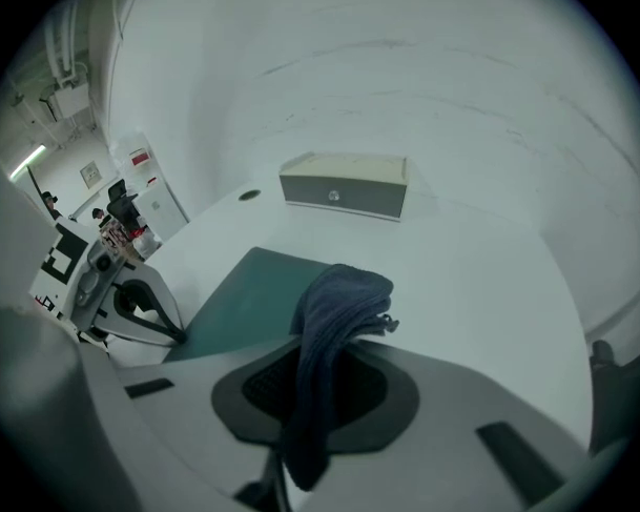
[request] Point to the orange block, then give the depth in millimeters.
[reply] No orange block in view, so I can't say.
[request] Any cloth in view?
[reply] yes
